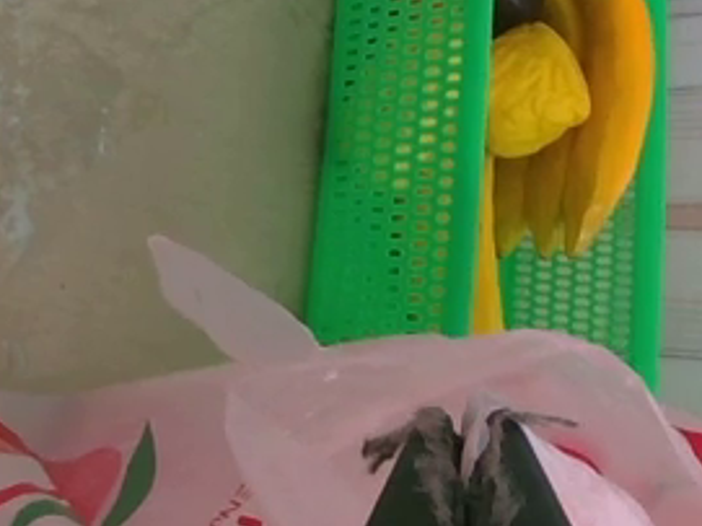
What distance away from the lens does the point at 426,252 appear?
40.9 centimetres

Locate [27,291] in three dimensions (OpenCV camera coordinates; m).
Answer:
(-0.103, 0.008, 0.341)

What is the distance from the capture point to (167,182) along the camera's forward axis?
1.283 ft

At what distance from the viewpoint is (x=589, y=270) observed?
60.7 cm

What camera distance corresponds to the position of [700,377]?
2.704 ft

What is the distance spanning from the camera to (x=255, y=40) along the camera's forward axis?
42.9 centimetres

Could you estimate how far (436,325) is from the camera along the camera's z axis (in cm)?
40.2

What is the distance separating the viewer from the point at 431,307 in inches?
15.95

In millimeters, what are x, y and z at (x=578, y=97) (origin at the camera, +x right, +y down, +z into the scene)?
(122, -88, 526)

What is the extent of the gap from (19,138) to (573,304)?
37.1cm

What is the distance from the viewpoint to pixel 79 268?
358 mm

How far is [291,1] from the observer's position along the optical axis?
0.449 metres

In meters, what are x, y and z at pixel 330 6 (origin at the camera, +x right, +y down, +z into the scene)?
(-0.010, -0.122, 0.475)
